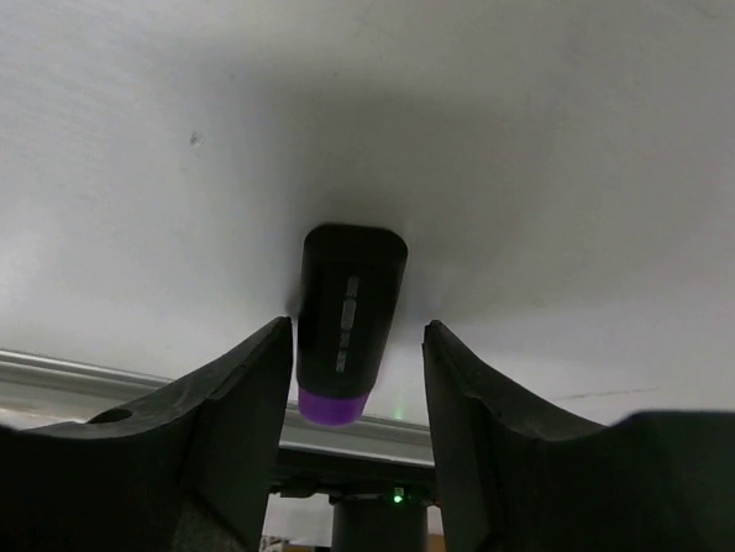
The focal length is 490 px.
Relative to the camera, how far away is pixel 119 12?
0.234 ft

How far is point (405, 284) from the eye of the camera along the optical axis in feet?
0.43

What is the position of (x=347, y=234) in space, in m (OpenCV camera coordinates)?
(-0.004, -0.010, 0.110)

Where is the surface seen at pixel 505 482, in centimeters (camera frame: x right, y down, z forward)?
(1.6, 2.4, 5.5)

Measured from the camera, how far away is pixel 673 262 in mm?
119

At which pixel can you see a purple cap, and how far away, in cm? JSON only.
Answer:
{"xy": [331, 409], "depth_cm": 16.8}

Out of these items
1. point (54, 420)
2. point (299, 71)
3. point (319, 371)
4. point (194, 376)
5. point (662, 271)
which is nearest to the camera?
point (299, 71)

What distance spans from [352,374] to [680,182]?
98mm

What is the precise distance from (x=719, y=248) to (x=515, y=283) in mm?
48

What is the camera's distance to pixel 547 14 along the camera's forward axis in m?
0.07

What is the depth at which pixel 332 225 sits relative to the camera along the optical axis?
0.363 feet

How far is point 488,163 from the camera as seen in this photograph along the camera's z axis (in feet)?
0.31

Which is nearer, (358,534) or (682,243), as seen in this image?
(682,243)

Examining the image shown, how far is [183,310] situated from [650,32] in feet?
0.44

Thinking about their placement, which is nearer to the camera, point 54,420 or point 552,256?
point 552,256

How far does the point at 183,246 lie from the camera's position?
120 millimetres

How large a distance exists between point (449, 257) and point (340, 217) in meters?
0.03

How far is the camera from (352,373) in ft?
0.48
